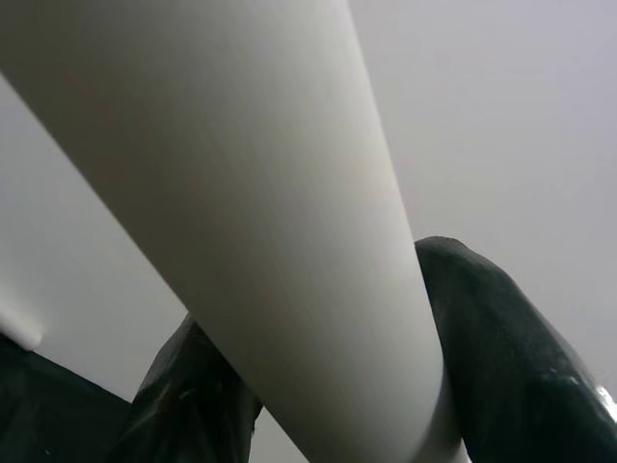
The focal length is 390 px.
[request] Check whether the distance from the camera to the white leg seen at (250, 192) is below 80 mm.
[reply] Yes.
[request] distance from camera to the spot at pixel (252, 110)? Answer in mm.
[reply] About 49 mm.
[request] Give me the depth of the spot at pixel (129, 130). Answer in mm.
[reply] About 48 mm.
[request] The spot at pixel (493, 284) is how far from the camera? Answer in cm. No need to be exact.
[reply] About 6 cm.
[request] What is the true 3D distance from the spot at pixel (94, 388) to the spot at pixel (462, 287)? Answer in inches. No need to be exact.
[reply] About 22 in.
